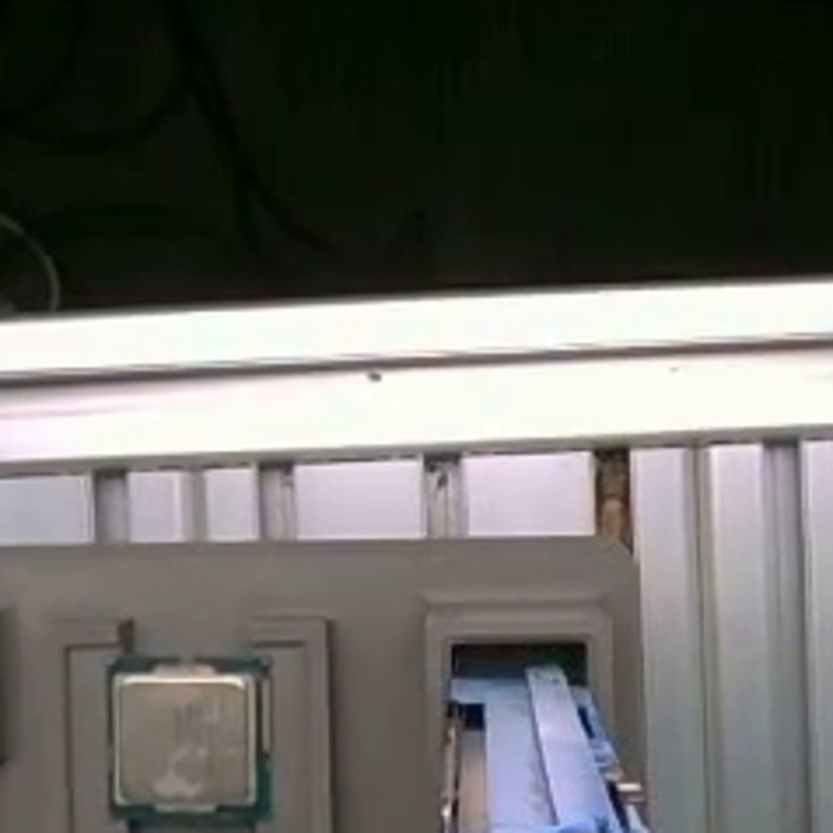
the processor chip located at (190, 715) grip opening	0.033m
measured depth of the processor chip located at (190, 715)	0.310m
